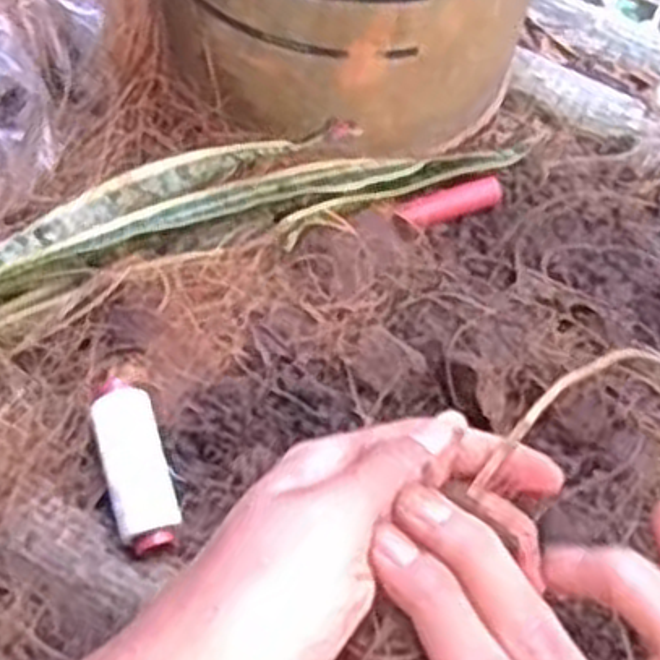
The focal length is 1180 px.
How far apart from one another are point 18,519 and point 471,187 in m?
0.227

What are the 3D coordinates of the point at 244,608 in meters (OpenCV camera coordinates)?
(-0.020, 0.066, 0.293)

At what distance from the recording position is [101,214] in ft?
1.515

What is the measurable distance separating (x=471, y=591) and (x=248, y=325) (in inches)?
6.74

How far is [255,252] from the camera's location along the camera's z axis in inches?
18.22

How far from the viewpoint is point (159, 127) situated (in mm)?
490

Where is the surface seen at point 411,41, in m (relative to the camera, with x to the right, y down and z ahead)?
(0.032, -0.114, 0.452)

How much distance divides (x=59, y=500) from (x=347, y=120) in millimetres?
189

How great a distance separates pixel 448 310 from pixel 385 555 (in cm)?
19.2

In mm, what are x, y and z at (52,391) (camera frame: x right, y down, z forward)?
(-99, 21, 428)

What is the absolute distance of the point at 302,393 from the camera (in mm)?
443

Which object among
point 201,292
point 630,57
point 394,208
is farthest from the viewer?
point 630,57

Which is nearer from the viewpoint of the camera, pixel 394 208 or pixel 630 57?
pixel 394 208

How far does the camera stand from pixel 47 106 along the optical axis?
487 mm

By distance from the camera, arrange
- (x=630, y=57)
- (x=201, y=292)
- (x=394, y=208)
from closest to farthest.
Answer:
(x=201, y=292)
(x=394, y=208)
(x=630, y=57)

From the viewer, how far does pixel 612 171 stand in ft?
1.743

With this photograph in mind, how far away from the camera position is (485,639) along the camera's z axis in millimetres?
295

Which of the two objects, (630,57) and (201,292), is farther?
(630,57)

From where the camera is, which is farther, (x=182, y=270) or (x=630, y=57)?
(x=630, y=57)

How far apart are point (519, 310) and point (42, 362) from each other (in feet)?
0.615

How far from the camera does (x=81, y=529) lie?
41.8cm

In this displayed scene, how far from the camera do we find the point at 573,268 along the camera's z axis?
0.504m

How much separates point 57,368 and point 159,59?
0.463ft
